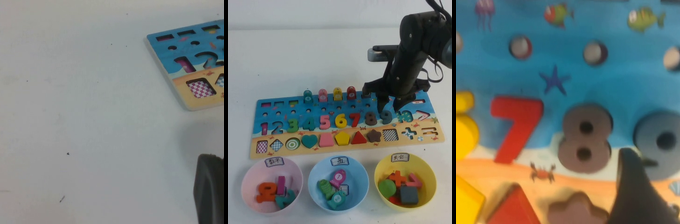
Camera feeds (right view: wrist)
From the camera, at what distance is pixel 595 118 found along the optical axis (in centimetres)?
14.3

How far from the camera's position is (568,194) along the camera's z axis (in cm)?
16.4

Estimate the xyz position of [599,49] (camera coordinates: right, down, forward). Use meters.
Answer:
(0.016, -0.031, 0.142)

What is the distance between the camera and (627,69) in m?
0.141

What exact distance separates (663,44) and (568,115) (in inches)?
2.27

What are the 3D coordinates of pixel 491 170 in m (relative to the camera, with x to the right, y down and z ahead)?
(-0.045, 0.034, 0.166)

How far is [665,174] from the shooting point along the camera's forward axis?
5.74 inches

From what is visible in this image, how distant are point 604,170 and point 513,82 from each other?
0.069 metres

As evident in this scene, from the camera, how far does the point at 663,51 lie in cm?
13.7

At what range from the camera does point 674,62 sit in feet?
0.459

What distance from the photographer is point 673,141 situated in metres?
0.141

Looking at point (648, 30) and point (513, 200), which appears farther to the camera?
point (513, 200)

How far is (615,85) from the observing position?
0.144 meters

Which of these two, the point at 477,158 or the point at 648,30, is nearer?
the point at 648,30

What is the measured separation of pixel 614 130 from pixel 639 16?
5.8 centimetres

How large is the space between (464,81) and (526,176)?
6.3 cm

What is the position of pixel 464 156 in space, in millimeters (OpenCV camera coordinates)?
(-57, 24, 157)

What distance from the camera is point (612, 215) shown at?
0.068 meters

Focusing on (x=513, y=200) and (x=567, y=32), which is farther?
(x=513, y=200)

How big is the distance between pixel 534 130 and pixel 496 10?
6.5cm

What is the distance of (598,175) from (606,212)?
0.94 inches
